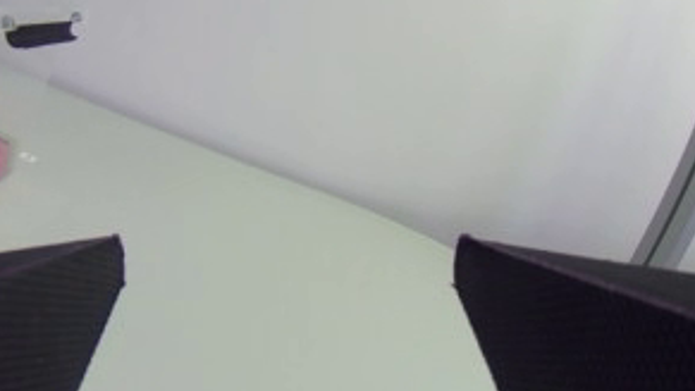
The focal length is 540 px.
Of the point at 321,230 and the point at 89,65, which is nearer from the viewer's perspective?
the point at 321,230

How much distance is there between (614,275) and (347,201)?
78.2cm

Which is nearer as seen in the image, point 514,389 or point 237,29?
point 514,389

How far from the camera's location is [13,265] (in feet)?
0.216

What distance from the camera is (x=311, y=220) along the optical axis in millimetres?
690

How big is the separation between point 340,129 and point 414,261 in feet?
0.761

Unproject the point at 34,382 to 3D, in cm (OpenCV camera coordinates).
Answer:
(-4.5, 3.0, 6.8)

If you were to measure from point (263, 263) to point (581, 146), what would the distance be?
1.937ft

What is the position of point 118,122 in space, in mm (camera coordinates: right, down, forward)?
(-323, -97, 714)

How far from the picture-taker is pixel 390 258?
681mm

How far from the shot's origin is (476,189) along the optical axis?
2.830 feet

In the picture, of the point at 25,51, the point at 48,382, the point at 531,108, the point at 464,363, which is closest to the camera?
the point at 48,382

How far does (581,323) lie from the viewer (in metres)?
0.069

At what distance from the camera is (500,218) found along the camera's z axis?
0.885m

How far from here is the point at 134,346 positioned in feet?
1.120

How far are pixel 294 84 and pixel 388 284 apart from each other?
0.336m

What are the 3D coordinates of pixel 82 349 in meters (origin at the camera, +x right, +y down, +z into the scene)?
(-0.045, 0.028, 0.084)

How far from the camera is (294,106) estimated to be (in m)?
0.790

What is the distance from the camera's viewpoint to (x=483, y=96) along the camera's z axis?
2.658ft

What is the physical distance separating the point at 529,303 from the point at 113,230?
1.480 ft

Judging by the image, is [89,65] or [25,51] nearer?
[25,51]

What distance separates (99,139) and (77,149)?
5.3cm

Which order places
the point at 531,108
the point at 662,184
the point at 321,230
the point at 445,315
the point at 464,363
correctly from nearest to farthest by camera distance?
the point at 464,363, the point at 445,315, the point at 321,230, the point at 531,108, the point at 662,184
